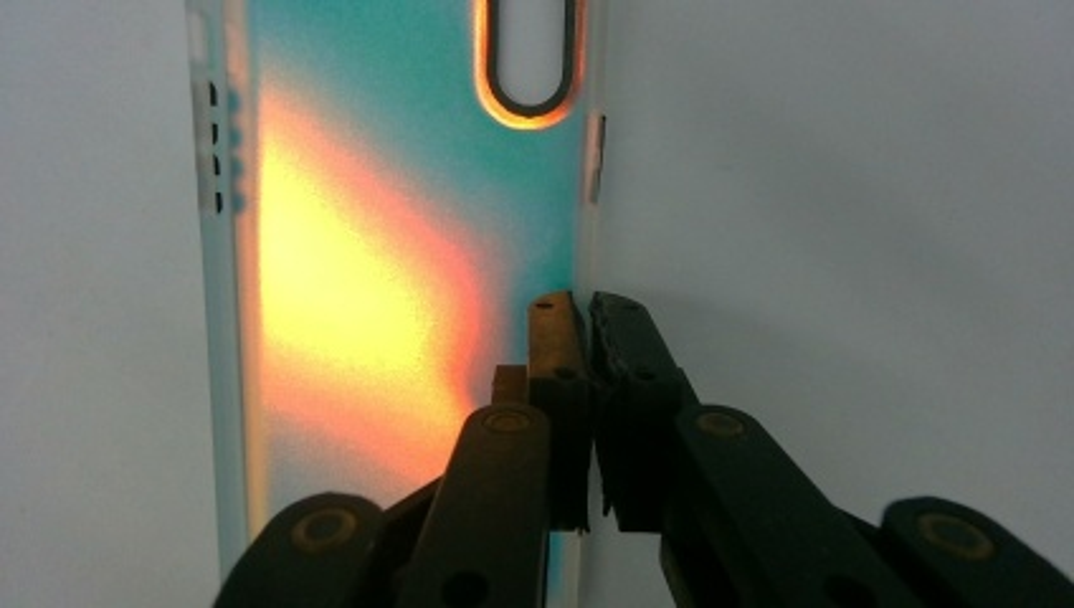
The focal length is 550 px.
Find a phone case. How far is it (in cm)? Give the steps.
Location: (393, 183)
Edges: (209, 283), (578, 263)
Span in the image = sqrt((578 - 209)^2 + (283 - 263)^2) = 370 px
True span ≈ 7.4 cm
Distance from the camera = focal length * true span / span in the image = 550 * 7.4 / 370 = 11.0 cm
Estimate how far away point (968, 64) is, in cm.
9.7
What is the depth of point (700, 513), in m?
0.06
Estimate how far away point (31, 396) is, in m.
0.12
